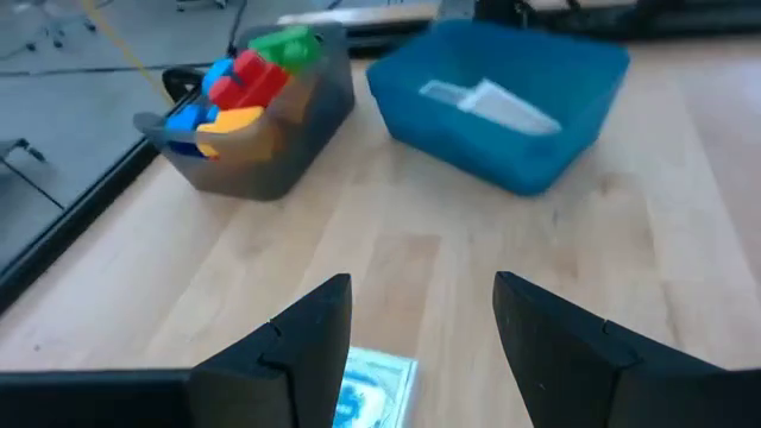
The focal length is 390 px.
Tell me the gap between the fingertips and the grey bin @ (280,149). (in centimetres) The gap is 25.3 centimeters.
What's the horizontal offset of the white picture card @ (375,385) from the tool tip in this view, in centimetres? 1.5 centimeters left or so.
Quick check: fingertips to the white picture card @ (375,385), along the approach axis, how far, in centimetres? 6.6 centimeters in the pointing direction.
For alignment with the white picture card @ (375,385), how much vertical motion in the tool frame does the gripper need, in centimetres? Should be 9.9 centimeters down.
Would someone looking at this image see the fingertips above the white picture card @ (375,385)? Yes.
